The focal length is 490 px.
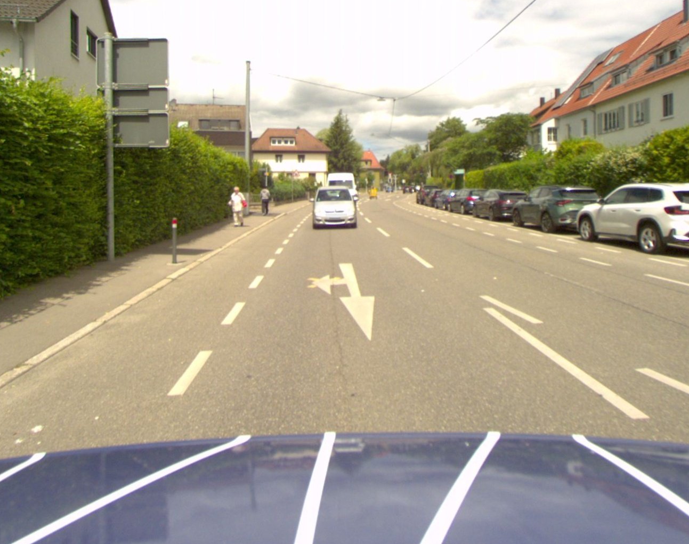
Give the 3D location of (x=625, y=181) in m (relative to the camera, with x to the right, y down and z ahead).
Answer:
(10.31, -3.38, 17.82)

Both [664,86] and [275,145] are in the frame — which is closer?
[664,86]

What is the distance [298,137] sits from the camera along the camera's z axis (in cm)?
7374

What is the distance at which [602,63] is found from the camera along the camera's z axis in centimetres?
4208

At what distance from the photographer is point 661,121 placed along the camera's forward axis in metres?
28.7

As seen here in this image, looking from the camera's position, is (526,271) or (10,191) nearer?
(10,191)

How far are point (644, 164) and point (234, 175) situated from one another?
16737mm

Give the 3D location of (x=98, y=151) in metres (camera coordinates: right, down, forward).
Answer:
(-4.80, -2.33, 9.05)

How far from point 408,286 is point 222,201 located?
47.5ft

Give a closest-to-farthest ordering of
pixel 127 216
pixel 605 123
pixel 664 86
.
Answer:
pixel 127 216, pixel 664 86, pixel 605 123

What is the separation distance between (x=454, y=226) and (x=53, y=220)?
15214 mm

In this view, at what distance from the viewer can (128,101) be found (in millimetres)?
9429

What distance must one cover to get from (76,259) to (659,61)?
3459 cm

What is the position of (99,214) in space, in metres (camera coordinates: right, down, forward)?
(-4.91, -1.16, 9.48)

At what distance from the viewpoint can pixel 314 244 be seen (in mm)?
14242

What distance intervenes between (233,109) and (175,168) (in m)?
38.5

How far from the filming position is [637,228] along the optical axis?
11692 mm

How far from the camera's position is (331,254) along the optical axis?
39.6 feet

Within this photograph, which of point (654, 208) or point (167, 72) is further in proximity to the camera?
point (654, 208)

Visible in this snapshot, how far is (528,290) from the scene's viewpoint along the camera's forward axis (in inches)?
308

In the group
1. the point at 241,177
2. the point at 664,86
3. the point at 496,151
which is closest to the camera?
the point at 241,177

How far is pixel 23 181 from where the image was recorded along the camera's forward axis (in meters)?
6.56

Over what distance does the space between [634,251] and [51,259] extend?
13140 mm
